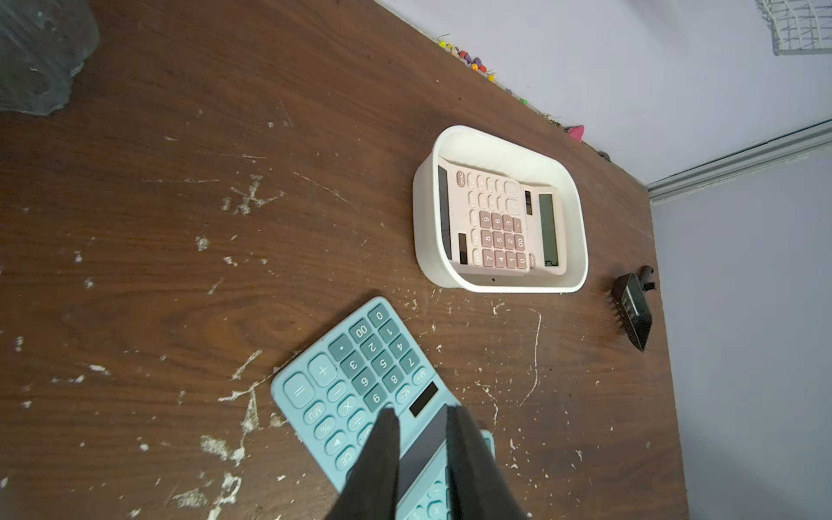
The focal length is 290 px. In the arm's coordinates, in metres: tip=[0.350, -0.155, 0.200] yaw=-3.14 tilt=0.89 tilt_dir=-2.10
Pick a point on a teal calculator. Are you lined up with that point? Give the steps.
Teal calculator: at (365, 369)
Where the gripper would land, going straight down: (419, 421)
Offset right in the picture ≈ 0.049 m (measured in the arm's xy plane; from this camera angle, the point appears left of the landing spot)
Offset up in the picture ≈ 0.002 m
Picture right, in the arm's axes = (cos(yaw), sin(yaw)) = (cos(-3.14), sin(-3.14)) = (-1.000, -0.002)
Picture up, in the arm's axes = (-sin(yaw), cos(yaw)) = (0.002, -1.000)
Move = offset right × picture right + offset up × picture up = 0.049 × (-1.000, -0.002) + 0.002 × (0.002, -1.000) = (-0.049, -0.002) m
New position = tip + move = (0.350, -0.155) + (-0.049, -0.002) = (0.301, -0.157) m
Distance to move = √((-0.049)² + (-0.002)²) = 0.049 m
Lined up (within 0.02 m)? 0.049 ≥ 0.02, so no
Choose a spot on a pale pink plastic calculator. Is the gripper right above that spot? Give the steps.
Pale pink plastic calculator: at (501, 217)
Where the gripper would land, going straight down: (419, 421)
Offset right in the picture ≈ 0.204 m
Offset up in the picture ≈ 0.159 m
Picture right, in the arm's axes = (cos(yaw), sin(yaw)) = (cos(-3.14), sin(-3.14)) = (-1.000, -0.002)
Picture up, in the arm's axes = (-sin(yaw), cos(yaw)) = (0.002, -1.000)
Move = offset right × picture right + offset up × picture up = 0.204 × (-1.000, -0.002) + 0.159 × (0.002, -1.000) = (-0.204, -0.159) m
New position = tip + move = (0.350, -0.155) + (-0.204, -0.159) = (0.146, -0.314) m
Distance to move = √((-0.204)² + (-0.159)²) = 0.259 m
Lined up (within 0.02 m)? 0.259 ≥ 0.02, so no
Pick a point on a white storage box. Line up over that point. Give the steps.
White storage box: at (466, 147)
Where the gripper would land, going straight down: (419, 421)
Offset right in the picture ≈ 0.144 m
Offset up in the picture ≈ 0.223 m
Picture right, in the arm's axes = (cos(yaw), sin(yaw)) = (cos(-3.14), sin(-3.14)) = (-1.000, -0.002)
Picture up, in the arm's axes = (-sin(yaw), cos(yaw)) = (0.002, -1.000)
Move = offset right × picture right + offset up × picture up = 0.144 × (-1.000, -0.002) + 0.223 × (0.002, -1.000) = (-0.144, -0.223) m
New position = tip + move = (0.350, -0.155) + (-0.144, -0.223) = (0.206, -0.378) m
Distance to move = √((-0.144)² + (-0.223)²) = 0.265 m
Lined up before moving (within 0.02 m)? 0.265 ≥ 0.02, so no
